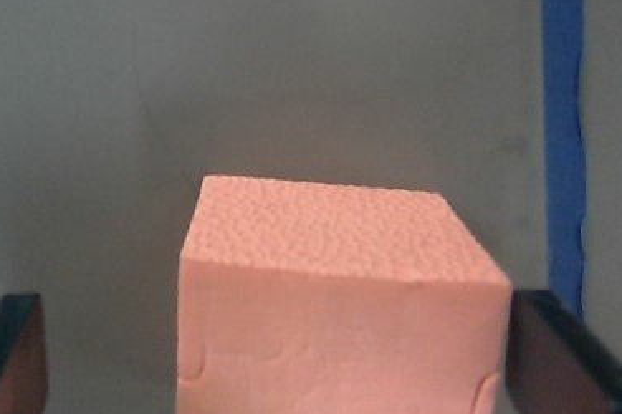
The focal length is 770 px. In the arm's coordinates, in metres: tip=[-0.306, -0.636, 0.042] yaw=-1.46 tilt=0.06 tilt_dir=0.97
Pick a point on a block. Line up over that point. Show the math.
Block: pixel (338, 376)
Spot straight below the gripper: (274, 312)
Error right in the image ≈ 0.012 m
Error up in the image ≈ -0.004 m
Image right, in the arm's axes = (cos(yaw), sin(yaw)) = (cos(-1.46), sin(-1.46)) = (0.111, -0.994)
Image up, in the arm's axes = (-sin(yaw), cos(yaw)) = (0.994, 0.111)
Move = error right * image right + error up * image up = 0.012 * (0.111, -0.994) + (-0.004) * (0.994, 0.111) = (-0.003, -0.012) m
New position = tip + move = (-0.306, -0.636) + (-0.003, -0.012) = (-0.309, -0.648) m
Length of the move = sqrt((-0.003)^2 + (-0.012)^2) = 0.012 m
Lined up to begin with (within 0.02 m)? 0.012 < 0.02, so yes
